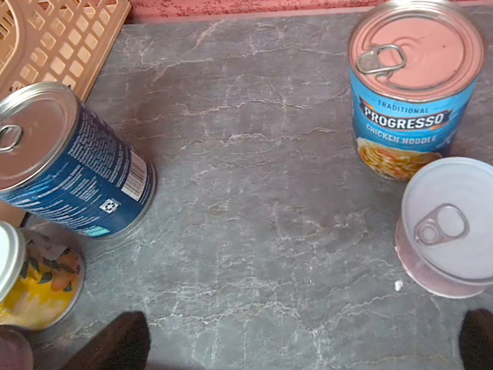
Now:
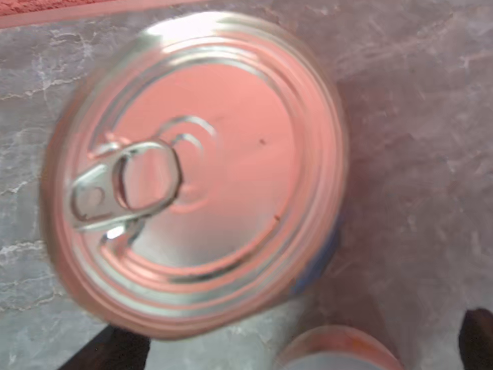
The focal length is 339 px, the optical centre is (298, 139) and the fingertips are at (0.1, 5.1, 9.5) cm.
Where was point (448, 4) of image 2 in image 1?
out of view
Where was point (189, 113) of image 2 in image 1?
[407, 36]
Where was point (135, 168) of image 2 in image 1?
[384, 54]
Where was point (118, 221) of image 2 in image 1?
[381, 69]
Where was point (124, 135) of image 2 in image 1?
[378, 42]
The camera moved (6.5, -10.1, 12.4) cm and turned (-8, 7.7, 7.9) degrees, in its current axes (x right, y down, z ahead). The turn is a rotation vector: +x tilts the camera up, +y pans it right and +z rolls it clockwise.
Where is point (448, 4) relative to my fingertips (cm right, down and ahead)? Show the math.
In image 1: out of view, so can't triangulate
Depth by eye ≈ 23.1 cm
Right of the camera ≈ 10.2 cm
Down from the camera ≈ -8.5 cm
Offset = (right, down, depth) − fingertips = (10.2, -8.5, 23.1) − (0.1, 5.1, 9.5) = (10.1, -13.6, 13.6) cm
Between the fingers? no
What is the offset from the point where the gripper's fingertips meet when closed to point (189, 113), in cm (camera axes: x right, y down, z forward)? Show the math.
In image 1: (407, 36)
Lens distortion: small
Without the rotation = (407, 36) rotated by (8, -7.7, -7.9) degrees = (345, -26)
Disparity in x = 345 − 189 = 156 px
Pixels from centre = 345 − 298 = 47 px
Depth = (focal length × move right − pixels from centre × move ahead) ÷ disparity = (339 × 6.5 − 47 × 12.4) ÷ 156 = (2203.5 − 582.8) ÷ 156 = 1620.7 ÷ 156 = 10.4 cm
Right of the camera = (x − centre x) × depth ÷ focal length = (189 − 298) × 10.4 ÷ 339 = -3.3 cm
Down from the camera = (y − centre y) × depth ÷ focal length = (113 − 139) × 10.4 ÷ 339 = -0.8 cm
Offset = (right, down, depth) − fingertips = (-3.3, -0.8, 10.4) − (0.1, 5.1, 9.5) = (-3.4, -5.9, 0.9) cm
Between the fingers? no
